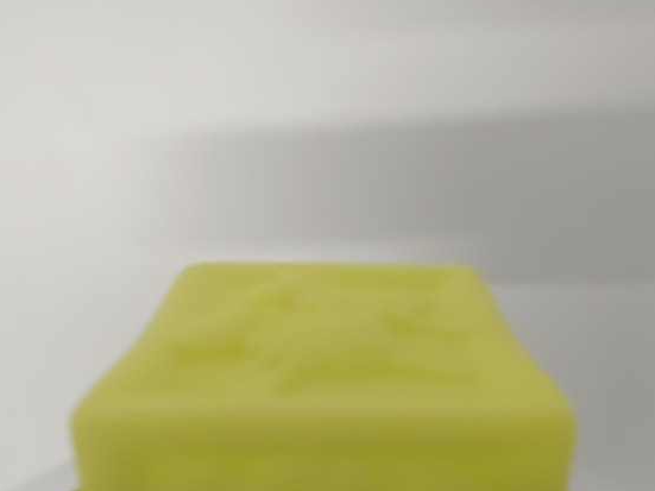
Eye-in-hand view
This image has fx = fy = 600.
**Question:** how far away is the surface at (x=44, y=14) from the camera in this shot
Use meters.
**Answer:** about 0.201m

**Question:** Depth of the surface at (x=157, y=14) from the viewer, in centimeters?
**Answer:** about 20.0cm

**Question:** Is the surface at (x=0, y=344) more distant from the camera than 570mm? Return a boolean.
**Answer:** false

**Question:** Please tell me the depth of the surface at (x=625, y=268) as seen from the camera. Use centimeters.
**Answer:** about 22.1cm

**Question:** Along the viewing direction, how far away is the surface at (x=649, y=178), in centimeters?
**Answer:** about 21.2cm

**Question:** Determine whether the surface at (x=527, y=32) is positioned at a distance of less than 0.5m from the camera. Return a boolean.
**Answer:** true

